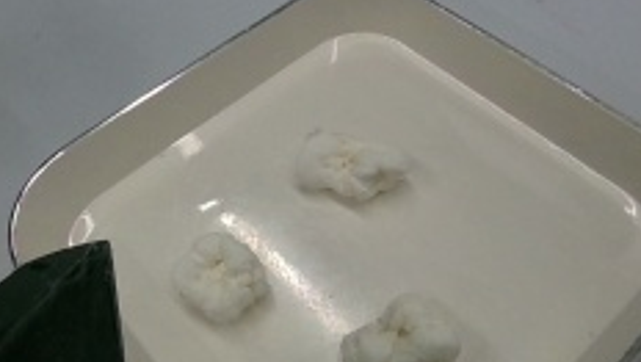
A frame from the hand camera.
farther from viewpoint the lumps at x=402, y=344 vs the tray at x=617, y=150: The tray
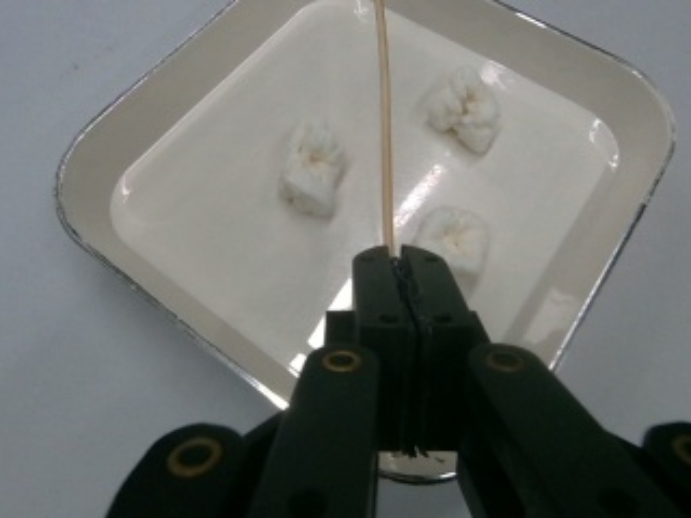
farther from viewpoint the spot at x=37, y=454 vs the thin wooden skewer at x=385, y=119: The thin wooden skewer at x=385, y=119
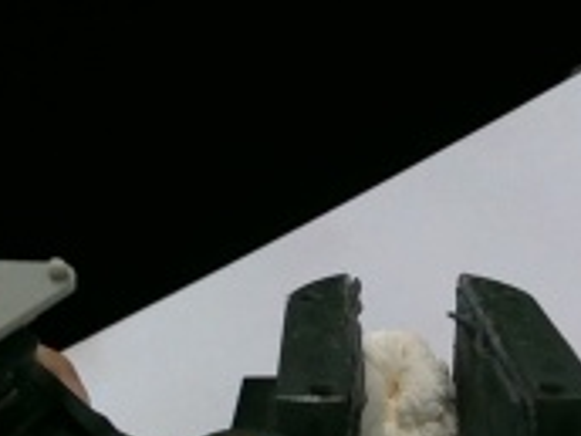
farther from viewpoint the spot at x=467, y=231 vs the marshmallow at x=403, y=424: The spot at x=467, y=231
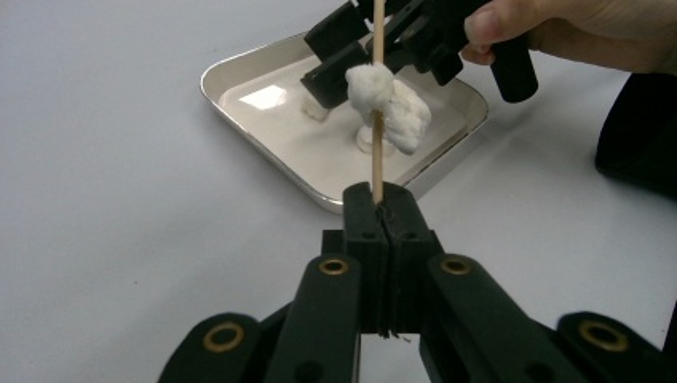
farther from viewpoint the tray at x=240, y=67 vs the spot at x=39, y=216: The tray at x=240, y=67
